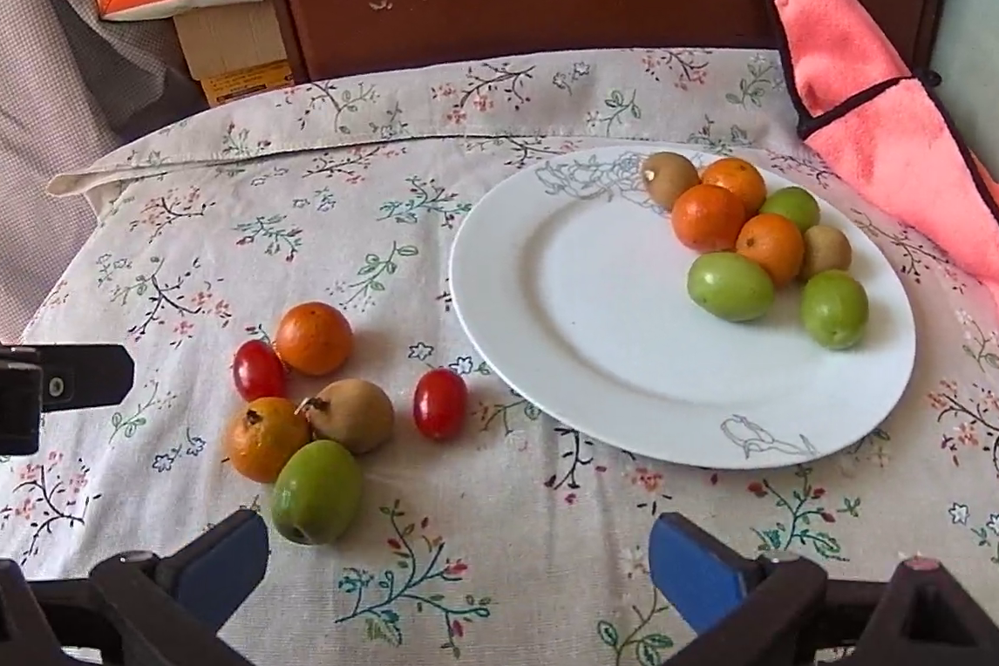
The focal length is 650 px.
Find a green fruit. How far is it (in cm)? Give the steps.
Location: (318, 486)
Edges: (288, 538), (347, 451)
Size in the image = √((347 - 288)² + (538 - 451)²) = 105 px
Physical size ≈ 3.4 cm
Depth = focal length · physical size / size in the image = 650 · 3.4 / 105 = 21.0 cm
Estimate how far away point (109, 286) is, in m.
0.327
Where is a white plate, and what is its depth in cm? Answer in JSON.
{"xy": [570, 294], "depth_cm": 27.0}
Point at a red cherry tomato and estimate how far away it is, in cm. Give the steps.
Location: (439, 399)
Edges: (440, 369), (440, 440)
Size in the image = 440 - 369 = 71 px
Physical size ≈ 2.6 cm
Depth = focal length · physical size / size in the image = 650 · 2.6 / 71 = 23.8 cm
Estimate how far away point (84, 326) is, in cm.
30.8
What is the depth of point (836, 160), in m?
0.327
